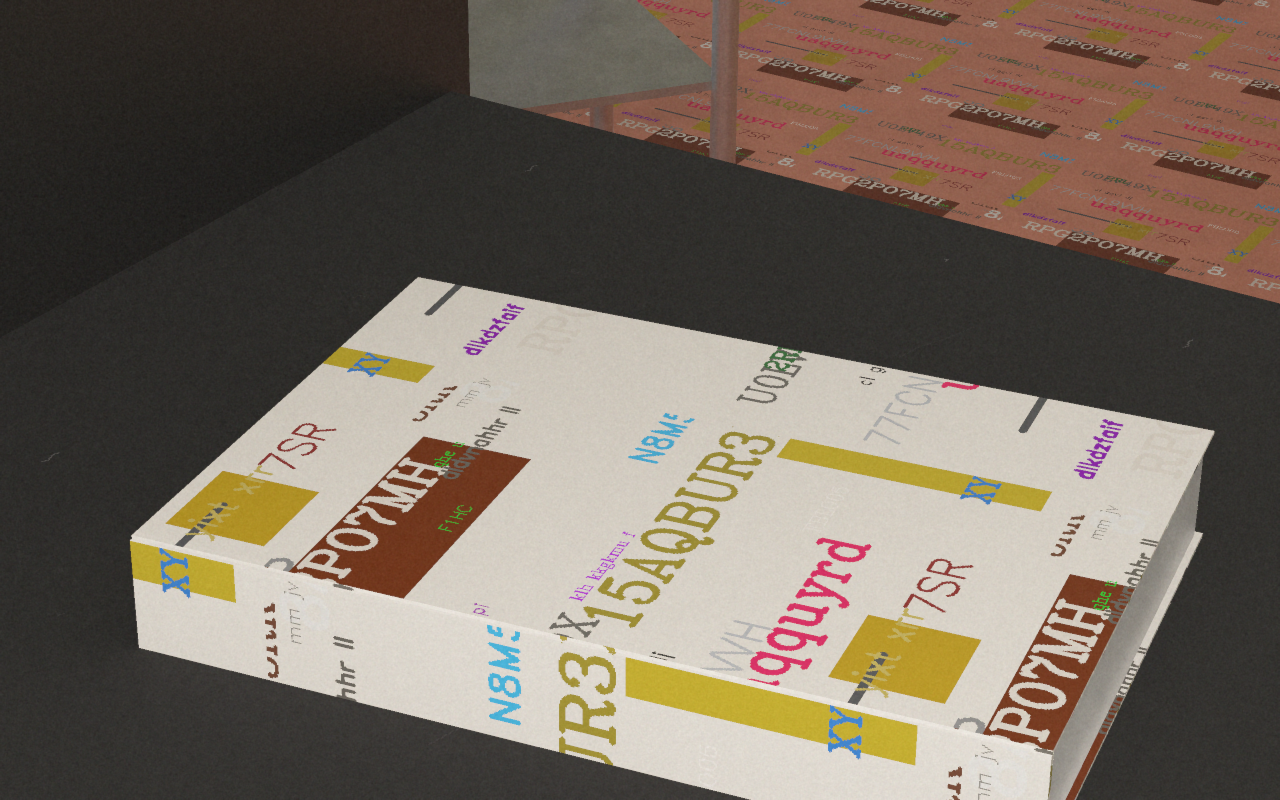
- Camera-to-book near (686, 553) range?
- 0.746 m
- Who's farther from the camera here, the spot at (1047, 699) or the spot at (576, 441)?
- the spot at (576, 441)
- camera to the spot at (396, 343) distance pls
- 0.847 m
- How far away does the spot at (1029, 670) sit from the point where this was shot?
- 0.700 m
- Where along the depth axis is the spot at (393, 555), counting from the camera?
- 0.744 m
- Along the viewing direction, how far away is the spot at (667, 628)?
- 0.715 m
- Checking: how far is the spot at (173, 613) from my camera right now?
- 0.756 m
